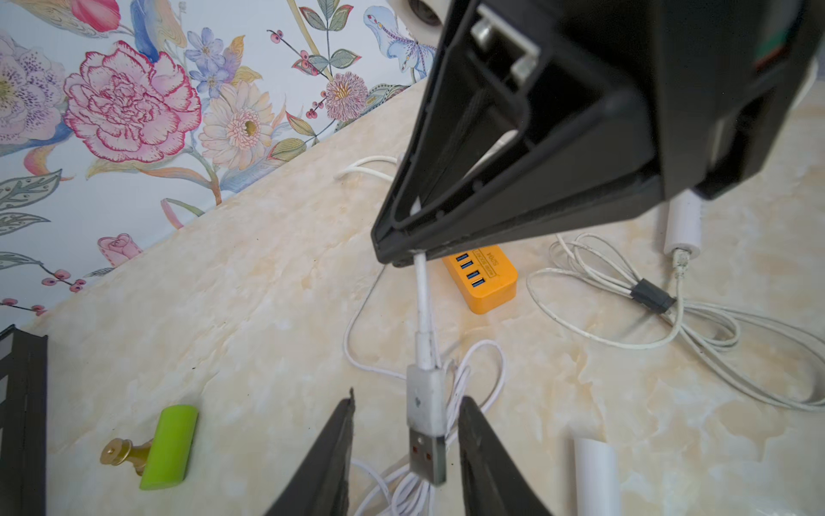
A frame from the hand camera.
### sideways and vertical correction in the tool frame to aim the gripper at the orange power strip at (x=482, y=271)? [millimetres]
70 mm right, 50 mm down

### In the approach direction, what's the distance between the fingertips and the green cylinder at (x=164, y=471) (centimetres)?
7.5 cm

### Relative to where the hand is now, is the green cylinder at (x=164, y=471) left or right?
left

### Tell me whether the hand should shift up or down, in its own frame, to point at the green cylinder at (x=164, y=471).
down

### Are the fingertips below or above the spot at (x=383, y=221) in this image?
below

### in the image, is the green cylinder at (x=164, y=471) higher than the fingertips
no

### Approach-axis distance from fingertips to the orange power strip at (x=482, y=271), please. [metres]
0.172 m

